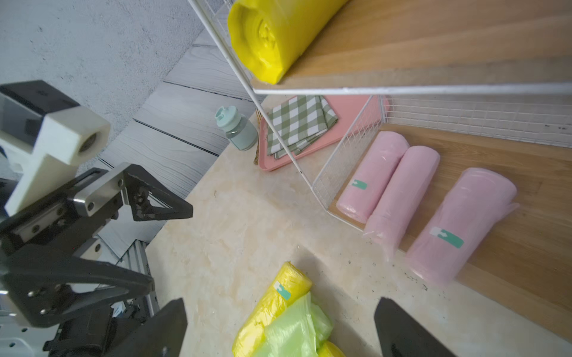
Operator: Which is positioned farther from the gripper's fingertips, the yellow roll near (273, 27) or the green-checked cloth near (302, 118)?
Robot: green-checked cloth
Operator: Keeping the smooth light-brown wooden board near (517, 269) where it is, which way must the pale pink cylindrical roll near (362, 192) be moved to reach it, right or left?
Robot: right
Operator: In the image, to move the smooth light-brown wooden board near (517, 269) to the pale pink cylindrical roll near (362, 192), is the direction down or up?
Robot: up
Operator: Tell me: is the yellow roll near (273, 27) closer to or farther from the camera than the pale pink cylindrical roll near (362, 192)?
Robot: closer
